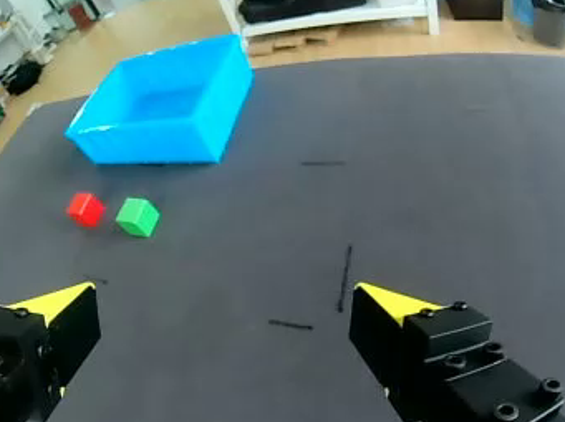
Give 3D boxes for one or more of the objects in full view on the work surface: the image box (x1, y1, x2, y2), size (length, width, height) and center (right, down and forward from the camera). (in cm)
green cube: [116, 199, 159, 238]; [3.5, 3.4, 2.7]; [-15.1, 1.3, 35.7] cm

